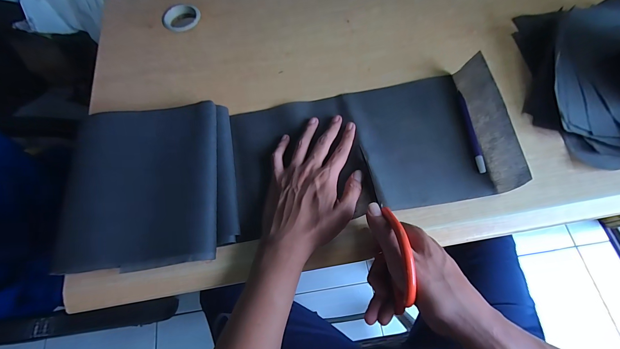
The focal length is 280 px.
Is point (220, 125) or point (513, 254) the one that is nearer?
point (220, 125)

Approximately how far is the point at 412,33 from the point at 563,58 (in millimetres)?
232

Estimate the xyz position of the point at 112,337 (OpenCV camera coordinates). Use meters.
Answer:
(-0.857, 0.708, 1.195)

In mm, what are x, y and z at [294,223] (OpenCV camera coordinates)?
(-18, 58, 324)

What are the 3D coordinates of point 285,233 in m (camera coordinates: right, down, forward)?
(-0.028, 0.069, 0.321)

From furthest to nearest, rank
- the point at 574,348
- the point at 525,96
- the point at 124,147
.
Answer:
the point at 574,348
the point at 525,96
the point at 124,147

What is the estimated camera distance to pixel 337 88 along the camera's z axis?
449 mm

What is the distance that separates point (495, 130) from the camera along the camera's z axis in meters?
0.389

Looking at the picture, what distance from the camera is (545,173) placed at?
0.385m

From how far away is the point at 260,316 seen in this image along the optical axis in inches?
11.69

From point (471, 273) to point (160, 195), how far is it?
0.539 m

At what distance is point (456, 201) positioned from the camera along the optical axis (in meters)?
0.375

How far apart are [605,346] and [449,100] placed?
1257mm

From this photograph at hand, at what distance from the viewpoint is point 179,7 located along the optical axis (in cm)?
51.9

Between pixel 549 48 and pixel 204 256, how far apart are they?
0.595 meters

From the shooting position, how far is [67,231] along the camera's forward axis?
13.03 inches

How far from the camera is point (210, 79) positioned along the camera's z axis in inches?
18.09

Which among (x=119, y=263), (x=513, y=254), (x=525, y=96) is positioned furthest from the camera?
(x=513, y=254)

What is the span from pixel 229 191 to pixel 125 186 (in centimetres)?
12.8

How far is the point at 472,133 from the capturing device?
40.6 cm

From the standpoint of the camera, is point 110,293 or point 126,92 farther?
point 126,92

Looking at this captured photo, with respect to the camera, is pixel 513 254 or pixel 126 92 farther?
pixel 513 254
